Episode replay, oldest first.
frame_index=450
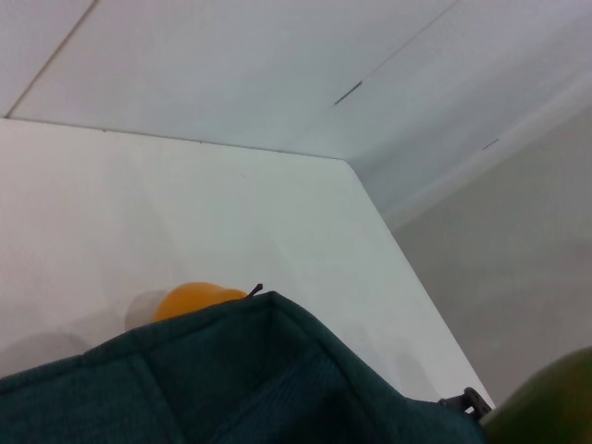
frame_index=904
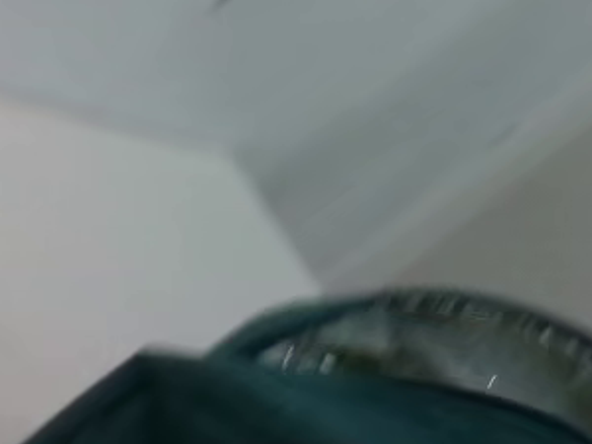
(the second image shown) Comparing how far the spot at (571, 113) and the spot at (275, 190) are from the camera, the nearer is the spot at (275, 190).
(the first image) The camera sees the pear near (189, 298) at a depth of 41.2 centimeters.
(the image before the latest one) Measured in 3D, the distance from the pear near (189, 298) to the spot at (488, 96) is 74.8 centimeters.
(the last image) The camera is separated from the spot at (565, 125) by 147.8 centimeters.
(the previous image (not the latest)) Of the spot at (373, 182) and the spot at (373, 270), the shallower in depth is the spot at (373, 270).
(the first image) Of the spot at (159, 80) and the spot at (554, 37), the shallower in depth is the spot at (159, 80).
